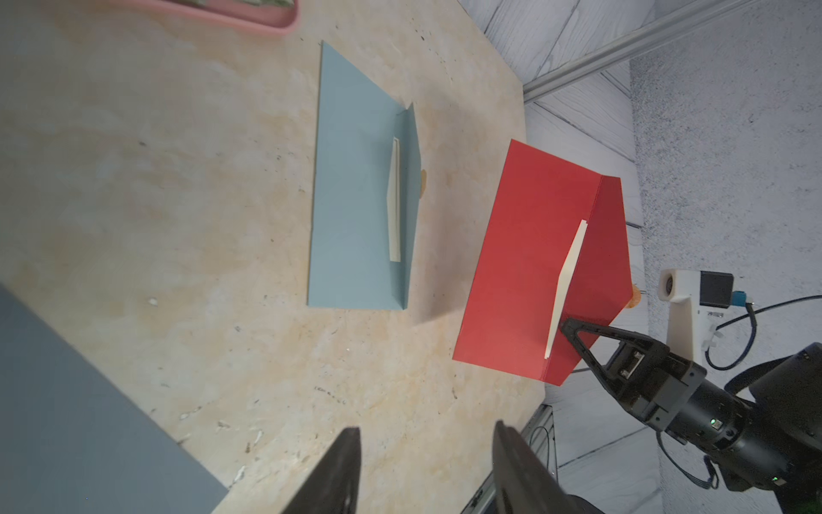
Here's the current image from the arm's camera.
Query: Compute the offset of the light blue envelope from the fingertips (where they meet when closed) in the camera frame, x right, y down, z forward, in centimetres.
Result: (-6.1, -11.4, 17.8)
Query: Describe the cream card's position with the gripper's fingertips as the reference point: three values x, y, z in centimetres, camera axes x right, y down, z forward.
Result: (14.6, -4.0, 19.5)
